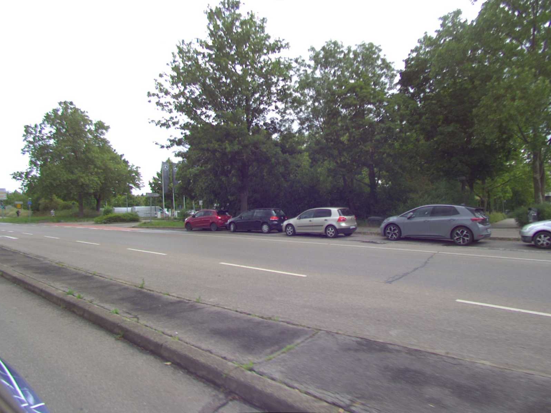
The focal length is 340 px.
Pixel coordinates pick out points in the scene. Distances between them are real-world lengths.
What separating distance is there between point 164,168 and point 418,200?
37040 millimetres

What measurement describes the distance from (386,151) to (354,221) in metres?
7.83

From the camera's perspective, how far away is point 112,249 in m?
15.1

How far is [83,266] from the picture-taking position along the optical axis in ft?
33.3

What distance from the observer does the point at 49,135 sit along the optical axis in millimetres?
51609

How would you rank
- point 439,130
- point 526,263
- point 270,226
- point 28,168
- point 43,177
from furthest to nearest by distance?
point 28,168 → point 43,177 → point 439,130 → point 270,226 → point 526,263

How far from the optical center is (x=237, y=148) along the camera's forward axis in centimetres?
2145

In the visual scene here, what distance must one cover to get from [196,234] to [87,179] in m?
31.6

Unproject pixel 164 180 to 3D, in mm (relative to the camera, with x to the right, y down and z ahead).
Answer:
(-15810, -3603, 49399)

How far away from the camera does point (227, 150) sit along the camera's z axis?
2036cm

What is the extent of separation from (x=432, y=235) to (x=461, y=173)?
18.0 metres

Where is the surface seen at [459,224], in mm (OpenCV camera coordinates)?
(6973, 648, 12877)

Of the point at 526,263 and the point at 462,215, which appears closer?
the point at 526,263

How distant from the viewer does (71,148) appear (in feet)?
158

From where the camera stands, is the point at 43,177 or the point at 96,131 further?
the point at 96,131

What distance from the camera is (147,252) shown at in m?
13.2

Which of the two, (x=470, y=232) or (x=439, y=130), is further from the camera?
(x=439, y=130)

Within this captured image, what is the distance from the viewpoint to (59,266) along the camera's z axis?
920 centimetres

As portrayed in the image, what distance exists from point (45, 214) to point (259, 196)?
55.4 meters

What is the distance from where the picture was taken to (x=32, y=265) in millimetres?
9580

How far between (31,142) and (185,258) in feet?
167

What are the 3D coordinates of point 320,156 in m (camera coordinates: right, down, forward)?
(3.49, -3.77, 26.63)

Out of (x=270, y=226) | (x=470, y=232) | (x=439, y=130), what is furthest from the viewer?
(x=439, y=130)
